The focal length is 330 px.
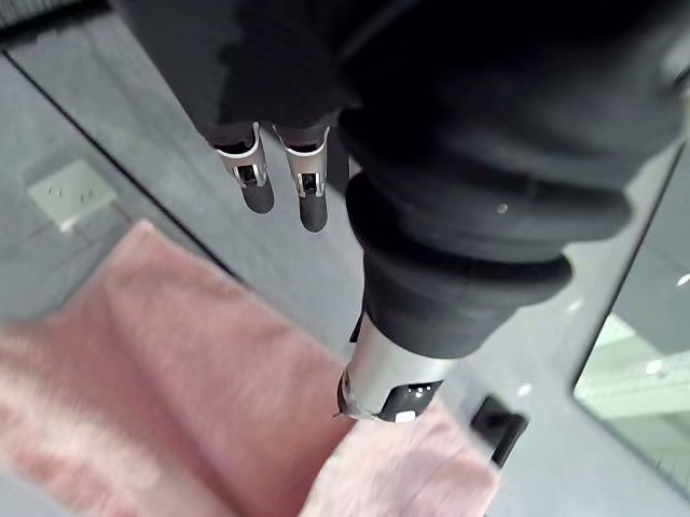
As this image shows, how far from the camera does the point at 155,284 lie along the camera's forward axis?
15.27 inches

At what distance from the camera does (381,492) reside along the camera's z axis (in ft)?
1.029

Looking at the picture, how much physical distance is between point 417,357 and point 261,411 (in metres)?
0.323

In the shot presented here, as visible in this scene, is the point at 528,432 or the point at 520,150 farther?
the point at 528,432

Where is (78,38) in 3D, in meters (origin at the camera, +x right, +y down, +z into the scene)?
(-0.484, -0.406, 0.560)

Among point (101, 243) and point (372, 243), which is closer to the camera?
point (372, 243)

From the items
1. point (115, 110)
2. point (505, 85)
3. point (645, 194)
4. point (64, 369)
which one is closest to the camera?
point (505, 85)

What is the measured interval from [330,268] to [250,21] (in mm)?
407

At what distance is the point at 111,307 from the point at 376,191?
1.414 feet

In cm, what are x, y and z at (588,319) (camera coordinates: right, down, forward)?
(37.6, 8.0, 52.2)

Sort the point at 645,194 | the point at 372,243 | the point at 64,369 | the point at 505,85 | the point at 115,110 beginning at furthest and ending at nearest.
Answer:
the point at 645,194 > the point at 115,110 > the point at 64,369 > the point at 372,243 > the point at 505,85

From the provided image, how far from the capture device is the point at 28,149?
1.502 ft

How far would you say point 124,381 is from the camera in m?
0.336

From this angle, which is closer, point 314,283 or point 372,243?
point 372,243

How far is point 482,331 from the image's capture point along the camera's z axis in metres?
0.075

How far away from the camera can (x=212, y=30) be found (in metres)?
0.065

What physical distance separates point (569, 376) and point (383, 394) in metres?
0.485

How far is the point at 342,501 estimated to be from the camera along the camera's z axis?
0.952ft

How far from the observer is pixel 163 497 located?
294mm

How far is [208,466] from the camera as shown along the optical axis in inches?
12.74

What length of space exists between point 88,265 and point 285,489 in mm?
356

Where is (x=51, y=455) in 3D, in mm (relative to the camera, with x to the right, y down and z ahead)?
(-267, 163, 282)

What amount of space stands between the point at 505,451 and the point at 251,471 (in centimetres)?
29.9
